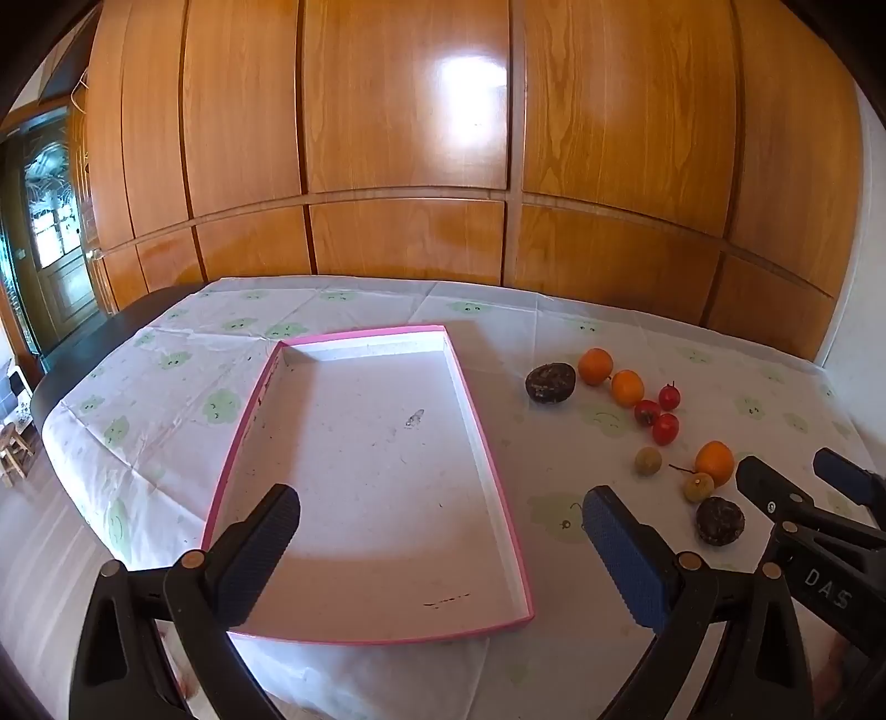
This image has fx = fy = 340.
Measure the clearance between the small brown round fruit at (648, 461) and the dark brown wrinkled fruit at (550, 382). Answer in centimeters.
about 8.7 centimeters
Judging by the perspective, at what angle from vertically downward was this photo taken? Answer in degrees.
about 56°
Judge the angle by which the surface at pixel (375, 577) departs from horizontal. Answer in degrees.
about 0°
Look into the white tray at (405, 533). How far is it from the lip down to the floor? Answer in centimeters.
about 2.4 centimeters
